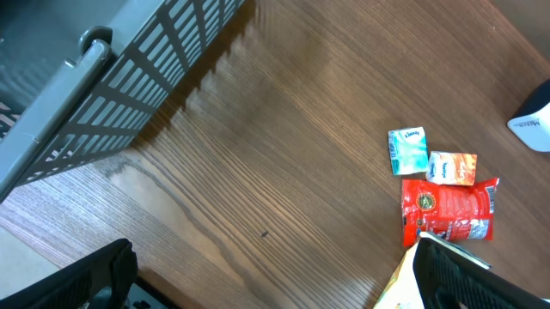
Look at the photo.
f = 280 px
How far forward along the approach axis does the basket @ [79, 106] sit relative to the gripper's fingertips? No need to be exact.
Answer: 11 cm
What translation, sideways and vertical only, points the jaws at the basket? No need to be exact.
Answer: left by 13 cm; up by 2 cm
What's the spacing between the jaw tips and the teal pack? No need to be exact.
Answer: 40 cm
